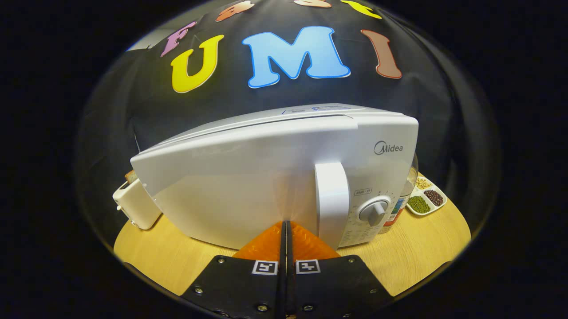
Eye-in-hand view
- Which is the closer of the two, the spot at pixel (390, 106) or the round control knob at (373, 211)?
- The round control knob at (373, 211)
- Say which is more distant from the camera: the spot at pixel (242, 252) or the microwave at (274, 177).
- The microwave at (274, 177)
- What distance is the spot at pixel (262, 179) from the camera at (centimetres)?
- 11.6 centimeters
